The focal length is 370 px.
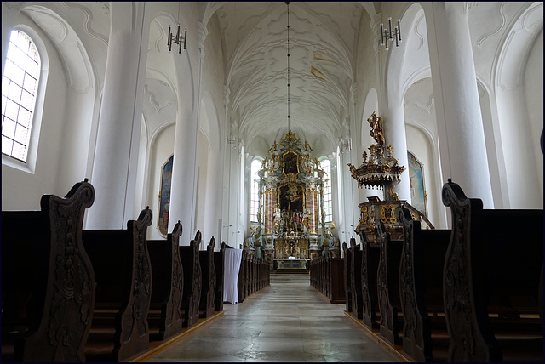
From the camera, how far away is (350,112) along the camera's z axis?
1471 cm

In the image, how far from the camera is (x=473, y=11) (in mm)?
8539

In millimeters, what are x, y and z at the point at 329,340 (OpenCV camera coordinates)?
(485, 1339, 3150)

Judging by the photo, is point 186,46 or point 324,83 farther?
point 324,83

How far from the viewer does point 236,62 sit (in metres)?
13.5

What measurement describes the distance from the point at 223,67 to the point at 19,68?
6668 mm

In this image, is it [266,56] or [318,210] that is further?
[318,210]

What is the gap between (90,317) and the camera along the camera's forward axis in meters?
2.21

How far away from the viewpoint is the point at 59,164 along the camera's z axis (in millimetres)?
9570

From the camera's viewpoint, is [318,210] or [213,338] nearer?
[213,338]

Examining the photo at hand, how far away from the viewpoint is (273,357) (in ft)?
8.13

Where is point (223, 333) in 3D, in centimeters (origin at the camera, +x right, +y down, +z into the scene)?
(-45, 141, 347)

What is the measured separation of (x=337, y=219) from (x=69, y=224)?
64.1 feet

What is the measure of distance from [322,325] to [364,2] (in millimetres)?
8830

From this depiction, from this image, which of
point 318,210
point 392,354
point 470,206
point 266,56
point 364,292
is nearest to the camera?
point 470,206

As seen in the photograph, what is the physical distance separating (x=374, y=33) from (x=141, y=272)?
9.33m

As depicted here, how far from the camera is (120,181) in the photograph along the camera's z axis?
5465 millimetres

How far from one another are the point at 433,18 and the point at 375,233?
173 inches

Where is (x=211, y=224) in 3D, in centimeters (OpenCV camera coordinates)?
(-206, 145, 1263)

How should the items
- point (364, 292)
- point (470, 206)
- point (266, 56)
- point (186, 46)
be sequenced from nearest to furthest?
1. point (470, 206)
2. point (364, 292)
3. point (186, 46)
4. point (266, 56)

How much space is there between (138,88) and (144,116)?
9.02m

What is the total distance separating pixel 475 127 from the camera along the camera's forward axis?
5.43 m

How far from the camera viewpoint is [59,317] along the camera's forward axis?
1.99 meters
